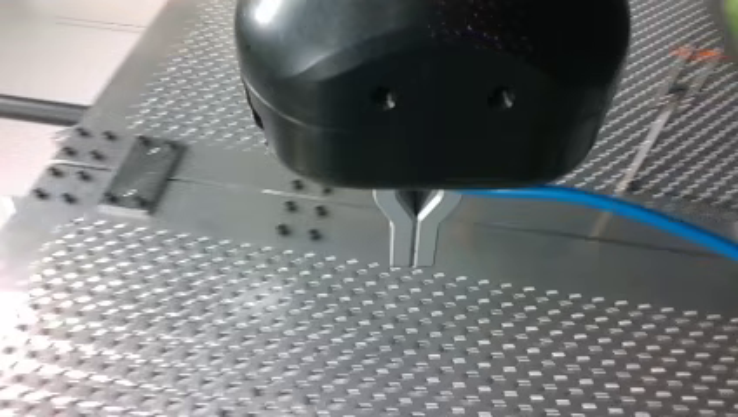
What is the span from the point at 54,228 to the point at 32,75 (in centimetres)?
159.2

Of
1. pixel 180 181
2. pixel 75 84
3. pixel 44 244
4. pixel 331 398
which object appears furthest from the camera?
pixel 75 84

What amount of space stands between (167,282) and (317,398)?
171 millimetres

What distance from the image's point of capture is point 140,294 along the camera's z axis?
1.488ft

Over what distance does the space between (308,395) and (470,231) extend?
21.6 centimetres

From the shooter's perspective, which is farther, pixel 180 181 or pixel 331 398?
pixel 180 181

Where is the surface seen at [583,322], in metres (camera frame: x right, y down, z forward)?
(0.179, 0.083, 0.454)

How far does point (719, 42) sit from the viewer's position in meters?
0.74

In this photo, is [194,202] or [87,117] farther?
[87,117]

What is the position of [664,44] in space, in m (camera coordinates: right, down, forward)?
(0.397, -0.249, 0.729)

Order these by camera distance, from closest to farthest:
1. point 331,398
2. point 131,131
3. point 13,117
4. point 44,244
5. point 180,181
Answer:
point 331,398, point 44,244, point 180,181, point 131,131, point 13,117

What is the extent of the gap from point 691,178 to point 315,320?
0.43 m

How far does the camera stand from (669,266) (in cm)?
49.4

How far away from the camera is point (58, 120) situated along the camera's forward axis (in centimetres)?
64.0

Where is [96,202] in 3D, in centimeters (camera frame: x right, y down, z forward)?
(-26.9, -2.2, 51.4)

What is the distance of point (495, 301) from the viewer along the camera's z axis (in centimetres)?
46.3

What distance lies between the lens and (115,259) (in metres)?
0.47

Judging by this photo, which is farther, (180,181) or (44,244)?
(180,181)

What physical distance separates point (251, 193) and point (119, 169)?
0.14 meters

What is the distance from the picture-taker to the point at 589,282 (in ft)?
1.57

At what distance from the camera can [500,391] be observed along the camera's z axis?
0.41 meters

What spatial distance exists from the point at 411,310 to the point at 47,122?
19.96 inches

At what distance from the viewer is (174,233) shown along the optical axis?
1.625ft
